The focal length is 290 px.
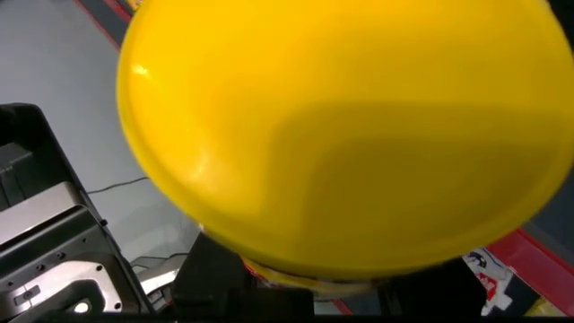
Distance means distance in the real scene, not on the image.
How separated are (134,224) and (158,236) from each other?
0.419 feet

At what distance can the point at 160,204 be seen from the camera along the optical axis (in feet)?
4.35

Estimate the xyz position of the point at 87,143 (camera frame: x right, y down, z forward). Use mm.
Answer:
(-954, -97, 1421)

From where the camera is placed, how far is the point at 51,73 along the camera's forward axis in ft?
5.08

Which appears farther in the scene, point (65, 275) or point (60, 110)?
point (60, 110)

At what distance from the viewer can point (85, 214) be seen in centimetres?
46.7

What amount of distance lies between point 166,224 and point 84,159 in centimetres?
52.1

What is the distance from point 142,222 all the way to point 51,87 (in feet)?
2.92

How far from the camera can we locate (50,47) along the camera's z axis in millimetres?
1606

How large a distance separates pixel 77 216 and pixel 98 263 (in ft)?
0.29

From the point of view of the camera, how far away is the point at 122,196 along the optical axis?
1.35 meters

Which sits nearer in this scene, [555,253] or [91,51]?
[555,253]

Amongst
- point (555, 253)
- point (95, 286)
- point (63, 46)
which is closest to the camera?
point (555, 253)

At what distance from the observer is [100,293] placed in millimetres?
416

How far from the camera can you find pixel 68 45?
163.1 centimetres

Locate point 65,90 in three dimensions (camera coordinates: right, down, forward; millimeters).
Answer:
(-1139, -377, 1523)

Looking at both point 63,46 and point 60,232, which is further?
point 63,46

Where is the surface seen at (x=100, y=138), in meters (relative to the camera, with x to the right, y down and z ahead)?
(-0.899, -0.119, 1.436)

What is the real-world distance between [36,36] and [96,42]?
0.29 metres

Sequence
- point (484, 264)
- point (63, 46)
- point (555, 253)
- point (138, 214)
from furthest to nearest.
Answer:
point (63, 46), point (138, 214), point (484, 264), point (555, 253)

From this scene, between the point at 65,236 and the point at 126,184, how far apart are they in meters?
1.00

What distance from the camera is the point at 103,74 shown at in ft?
5.22

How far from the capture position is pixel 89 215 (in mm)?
467
